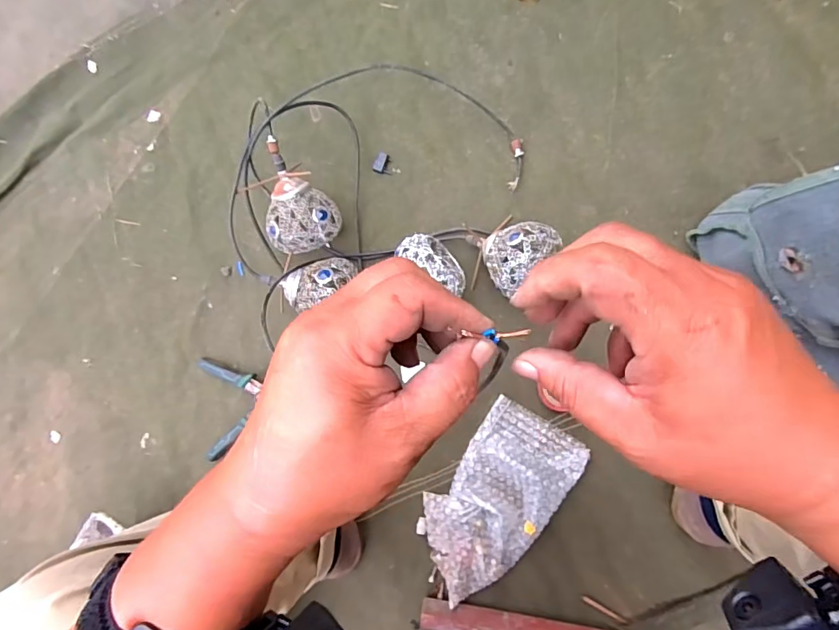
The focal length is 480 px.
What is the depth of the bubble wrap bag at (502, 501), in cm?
65.5
